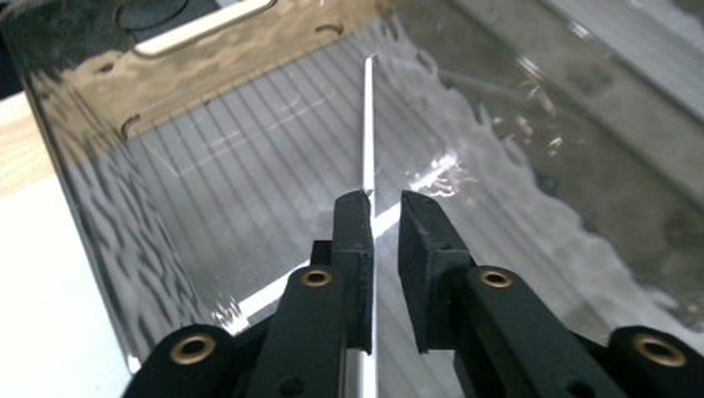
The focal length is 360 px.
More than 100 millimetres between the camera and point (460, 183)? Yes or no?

Yes

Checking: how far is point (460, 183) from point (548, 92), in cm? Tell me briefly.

The distance separating point (460, 183) and point (548, 92) is roughly 5.8 centimetres.

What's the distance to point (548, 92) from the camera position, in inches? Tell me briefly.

The z-distance from the camera to point (548, 92) is 6.3 inches.

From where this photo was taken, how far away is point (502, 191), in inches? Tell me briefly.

The camera is separated from point (502, 191) by 7.3 inches.

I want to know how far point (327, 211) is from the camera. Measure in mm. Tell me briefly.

The depth of point (327, 211) is 185 millimetres.

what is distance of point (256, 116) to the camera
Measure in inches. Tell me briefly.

The camera is separated from point (256, 116) by 8.2 inches.

